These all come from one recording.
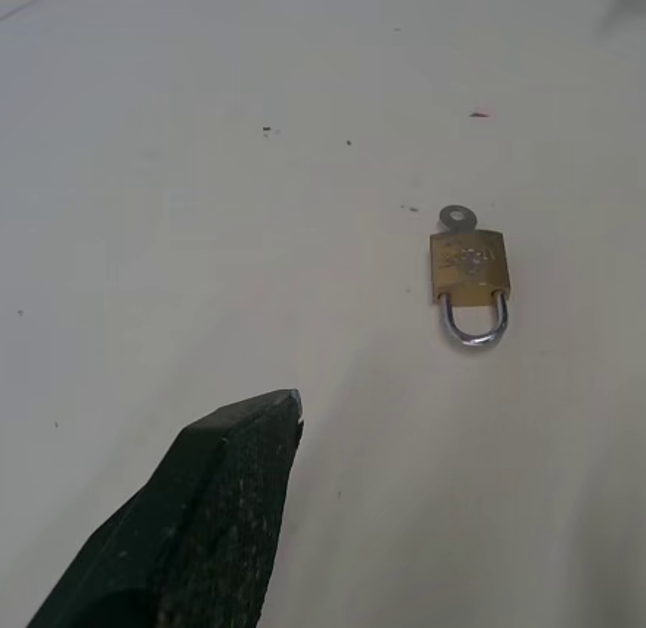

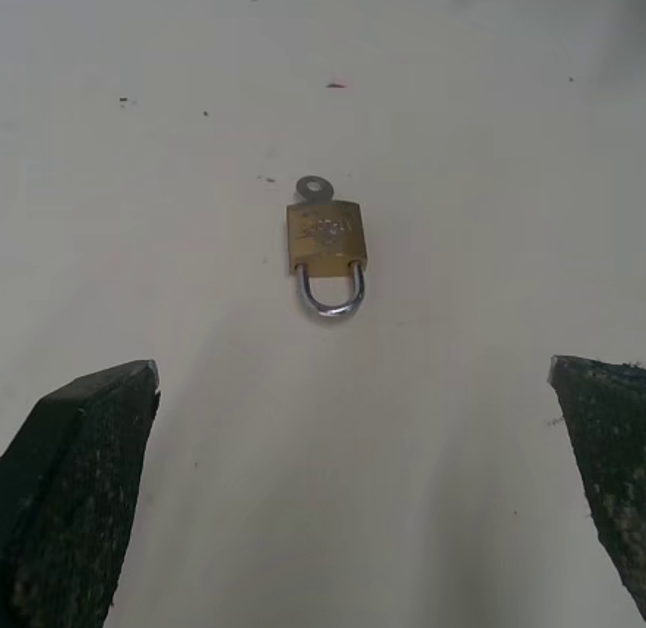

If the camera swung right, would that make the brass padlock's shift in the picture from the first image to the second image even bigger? Yes
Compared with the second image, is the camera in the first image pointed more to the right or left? Left
